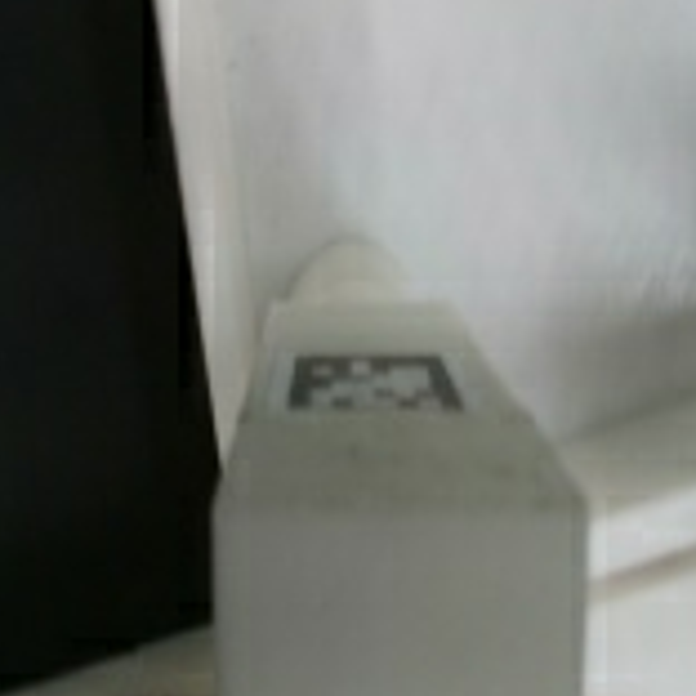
distance camera to the spot at pixel (x=37, y=408): 15.4 centimetres
distance camera to the spot at pixel (x=283, y=24): 14.3 centimetres
distance camera to the spot at pixel (x=37, y=528): 15.8 centimetres
distance camera to the spot at pixel (x=604, y=488): 14.2 centimetres
